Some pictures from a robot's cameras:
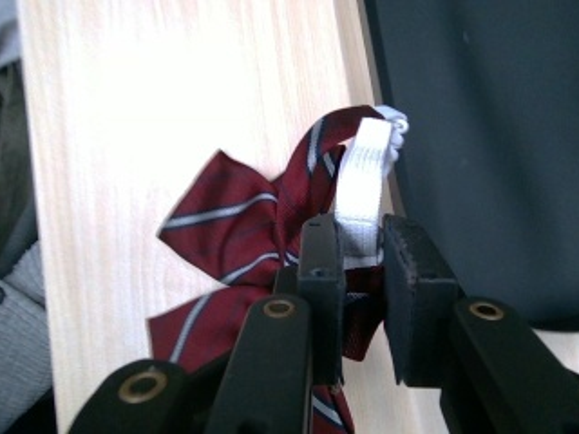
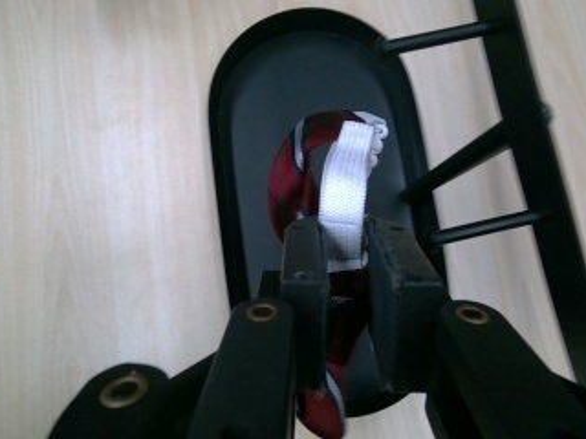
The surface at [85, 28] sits 33.0 centimetres from the camera.
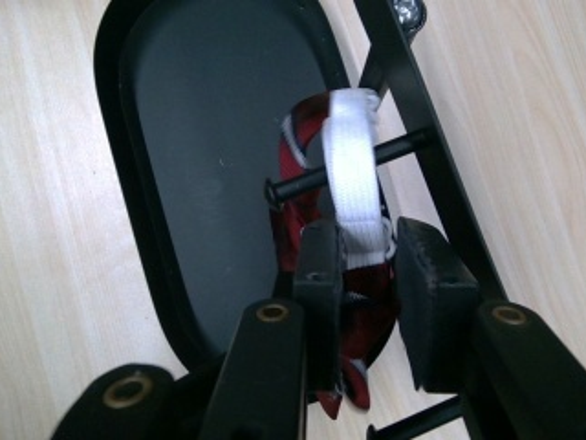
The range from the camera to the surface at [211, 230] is 27.8 centimetres.
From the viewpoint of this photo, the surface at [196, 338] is 27.5 centimetres away.
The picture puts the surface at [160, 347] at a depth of 27.7 centimetres.
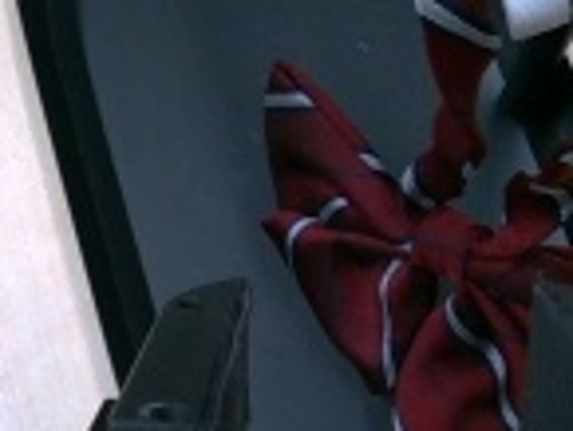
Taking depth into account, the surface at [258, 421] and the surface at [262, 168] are 8.2 centimetres apart.
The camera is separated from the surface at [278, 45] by 29.7 centimetres.
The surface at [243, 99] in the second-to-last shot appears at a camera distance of 28.2 centimetres.
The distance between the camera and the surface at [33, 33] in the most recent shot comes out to 28.7 centimetres.
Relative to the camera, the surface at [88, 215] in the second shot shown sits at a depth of 31.3 centimetres.
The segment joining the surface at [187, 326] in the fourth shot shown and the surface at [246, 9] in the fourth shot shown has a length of 22.6 centimetres.
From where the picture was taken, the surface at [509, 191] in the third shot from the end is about 31.7 centimetres away.
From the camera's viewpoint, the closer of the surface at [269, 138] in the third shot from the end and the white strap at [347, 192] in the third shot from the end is the white strap at [347, 192] in the third shot from the end.
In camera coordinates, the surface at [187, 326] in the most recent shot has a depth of 9.0 centimetres.
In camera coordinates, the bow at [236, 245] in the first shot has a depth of 21.0 centimetres.
